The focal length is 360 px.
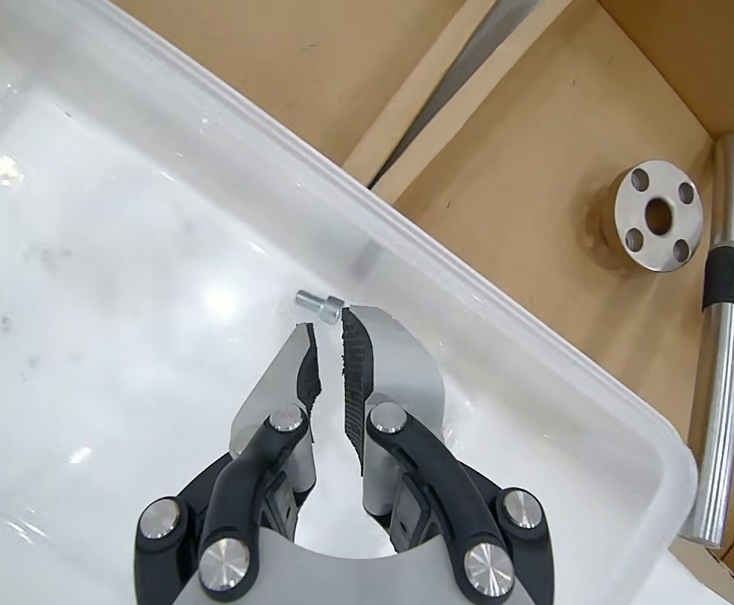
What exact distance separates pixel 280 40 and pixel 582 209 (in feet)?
0.609

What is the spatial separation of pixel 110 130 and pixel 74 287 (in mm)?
76

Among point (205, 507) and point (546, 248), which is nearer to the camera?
point (205, 507)

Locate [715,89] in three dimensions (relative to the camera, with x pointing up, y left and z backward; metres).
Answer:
(0.117, -0.191, -0.178)

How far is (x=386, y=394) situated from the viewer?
3.68 inches

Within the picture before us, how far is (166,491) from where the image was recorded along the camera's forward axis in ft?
0.558

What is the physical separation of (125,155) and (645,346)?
0.994ft

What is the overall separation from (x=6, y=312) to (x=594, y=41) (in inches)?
13.61

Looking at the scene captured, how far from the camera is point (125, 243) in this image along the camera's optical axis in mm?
171

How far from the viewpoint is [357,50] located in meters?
0.187

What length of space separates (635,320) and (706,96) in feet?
0.435

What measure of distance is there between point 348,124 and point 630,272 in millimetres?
183

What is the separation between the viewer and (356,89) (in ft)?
0.613

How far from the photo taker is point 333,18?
0.186 m

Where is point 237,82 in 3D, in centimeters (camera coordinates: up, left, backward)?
(10.8, 6.4, -17.6)

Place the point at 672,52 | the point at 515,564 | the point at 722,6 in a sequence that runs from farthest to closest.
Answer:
the point at 672,52
the point at 722,6
the point at 515,564

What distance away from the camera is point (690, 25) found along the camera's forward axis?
169mm

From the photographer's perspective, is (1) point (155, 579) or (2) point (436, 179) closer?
(1) point (155, 579)

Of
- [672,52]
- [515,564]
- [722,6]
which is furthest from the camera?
[672,52]

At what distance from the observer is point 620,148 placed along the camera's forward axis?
20.7 cm

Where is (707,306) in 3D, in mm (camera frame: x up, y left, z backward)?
(-1, -162, -160)

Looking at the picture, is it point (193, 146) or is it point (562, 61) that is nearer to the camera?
point (193, 146)

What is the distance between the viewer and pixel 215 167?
0.169m
